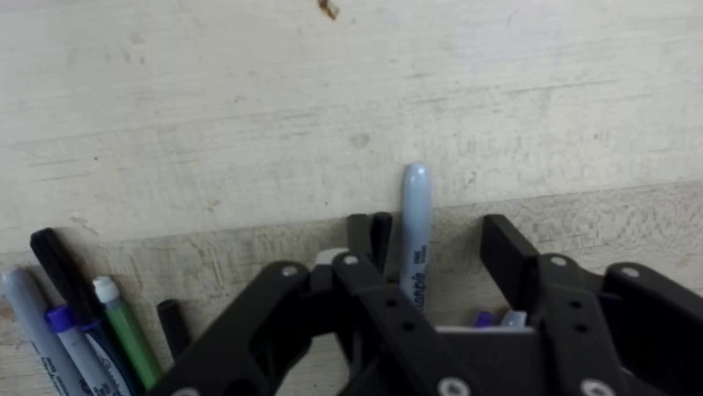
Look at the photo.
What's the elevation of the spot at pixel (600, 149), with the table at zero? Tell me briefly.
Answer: It's 0.0 inches up.
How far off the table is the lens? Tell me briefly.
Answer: The camera is at 6.2 inches.
